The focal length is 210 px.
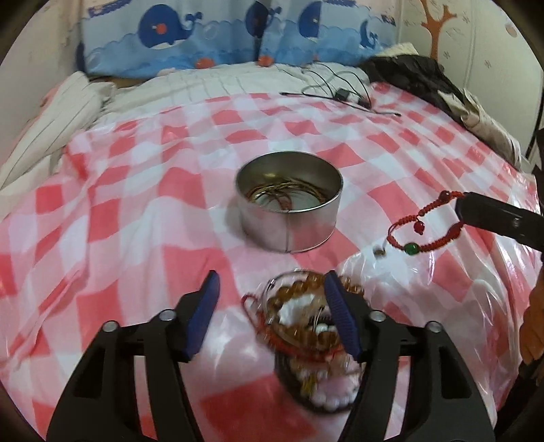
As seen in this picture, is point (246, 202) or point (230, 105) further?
point (230, 105)

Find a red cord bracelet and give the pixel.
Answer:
(425, 224)

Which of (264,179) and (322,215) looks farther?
(264,179)

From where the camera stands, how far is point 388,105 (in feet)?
1.74

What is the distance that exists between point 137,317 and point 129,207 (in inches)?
4.79

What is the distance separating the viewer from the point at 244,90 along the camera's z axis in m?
0.54

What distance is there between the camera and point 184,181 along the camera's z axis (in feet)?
0.68

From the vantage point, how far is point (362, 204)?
0.698ft

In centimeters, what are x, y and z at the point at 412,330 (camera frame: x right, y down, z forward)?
(5.9, 4.5, 6.3)

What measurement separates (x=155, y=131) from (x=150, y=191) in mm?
214

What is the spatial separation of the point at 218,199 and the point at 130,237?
0.329ft

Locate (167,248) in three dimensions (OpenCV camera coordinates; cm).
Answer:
(-7.5, 1.9, 13.9)

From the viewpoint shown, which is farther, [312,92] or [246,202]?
[312,92]

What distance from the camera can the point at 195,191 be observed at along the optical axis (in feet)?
0.69

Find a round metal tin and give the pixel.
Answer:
(289, 207)

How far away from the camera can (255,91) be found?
0.54 m

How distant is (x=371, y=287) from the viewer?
6.02 inches

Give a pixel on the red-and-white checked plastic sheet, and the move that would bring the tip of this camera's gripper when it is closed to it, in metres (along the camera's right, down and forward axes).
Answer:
(118, 221), offset (-0.153, -0.035, 0.040)

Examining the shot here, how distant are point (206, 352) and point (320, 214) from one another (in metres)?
0.13

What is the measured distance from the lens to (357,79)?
0.67 m
